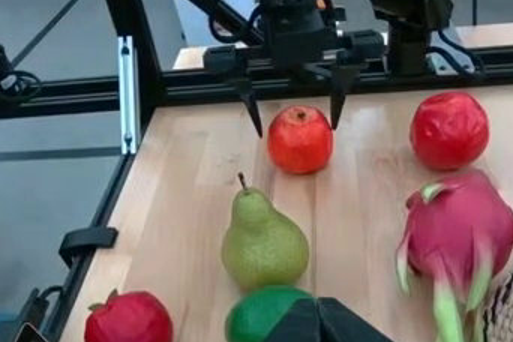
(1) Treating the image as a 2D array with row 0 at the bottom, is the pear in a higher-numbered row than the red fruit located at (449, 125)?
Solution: no
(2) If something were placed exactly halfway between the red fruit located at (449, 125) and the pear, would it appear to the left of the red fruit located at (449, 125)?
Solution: yes
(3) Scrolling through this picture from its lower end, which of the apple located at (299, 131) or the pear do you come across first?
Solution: the pear
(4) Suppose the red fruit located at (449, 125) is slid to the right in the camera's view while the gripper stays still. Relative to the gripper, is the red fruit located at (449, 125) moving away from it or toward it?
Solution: away from it
